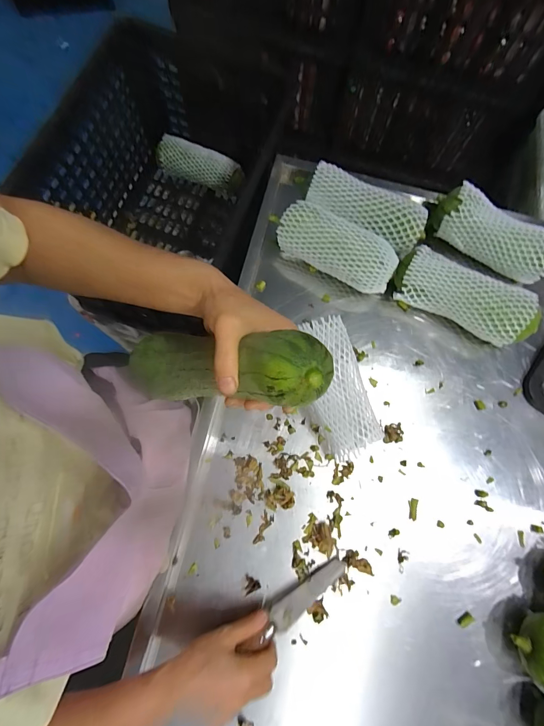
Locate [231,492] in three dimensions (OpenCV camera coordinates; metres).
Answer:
(-0.053, 0.177, 0.447)

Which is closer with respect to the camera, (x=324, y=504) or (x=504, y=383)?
(x=324, y=504)

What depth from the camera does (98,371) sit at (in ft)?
1.256

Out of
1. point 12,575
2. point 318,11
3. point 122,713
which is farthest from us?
point 318,11

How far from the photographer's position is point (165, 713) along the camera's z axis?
31.1 centimetres

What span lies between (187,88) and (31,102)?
62.01 inches

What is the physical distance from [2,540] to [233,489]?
291mm

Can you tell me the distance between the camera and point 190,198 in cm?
83.7

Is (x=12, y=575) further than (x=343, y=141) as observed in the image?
No

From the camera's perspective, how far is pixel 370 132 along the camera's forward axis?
104.0 centimetres

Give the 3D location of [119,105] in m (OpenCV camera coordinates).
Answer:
(-0.284, -0.482, 0.648)

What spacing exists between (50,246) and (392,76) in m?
1.002

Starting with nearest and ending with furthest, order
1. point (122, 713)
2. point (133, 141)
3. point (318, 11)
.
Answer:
point (122, 713), point (133, 141), point (318, 11)

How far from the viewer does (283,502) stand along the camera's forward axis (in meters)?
0.442

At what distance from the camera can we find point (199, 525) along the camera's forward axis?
0.435 meters

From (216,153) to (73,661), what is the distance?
2.880 feet

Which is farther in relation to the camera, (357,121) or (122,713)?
(357,121)

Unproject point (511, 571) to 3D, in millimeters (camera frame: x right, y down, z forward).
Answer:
(321, 280, 426)

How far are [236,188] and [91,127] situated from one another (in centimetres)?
30.1

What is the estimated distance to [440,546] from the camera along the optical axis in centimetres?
43.1

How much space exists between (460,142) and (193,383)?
113.9cm

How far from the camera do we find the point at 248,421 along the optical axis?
0.472 meters

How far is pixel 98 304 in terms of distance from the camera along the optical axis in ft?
2.197
